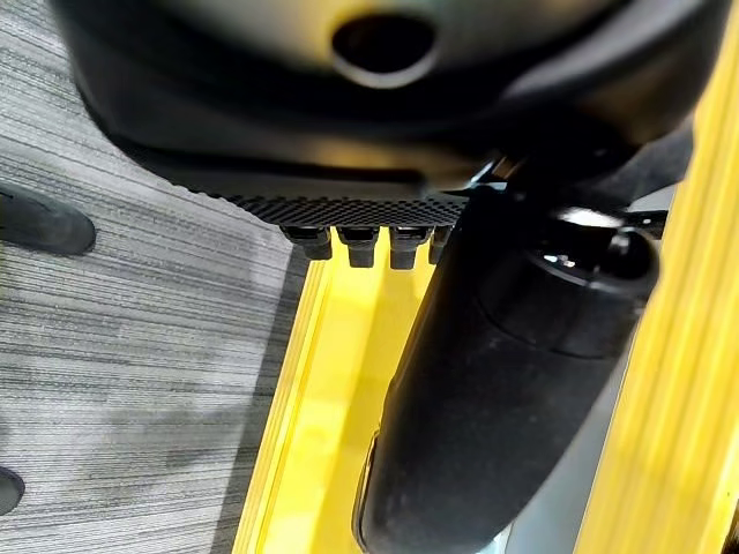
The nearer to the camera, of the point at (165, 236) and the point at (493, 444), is the point at (493, 444).
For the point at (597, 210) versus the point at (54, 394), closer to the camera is the point at (597, 210).
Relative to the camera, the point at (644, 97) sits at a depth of 4.3 centimetres.
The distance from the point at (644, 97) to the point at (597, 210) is 2.0 centimetres.
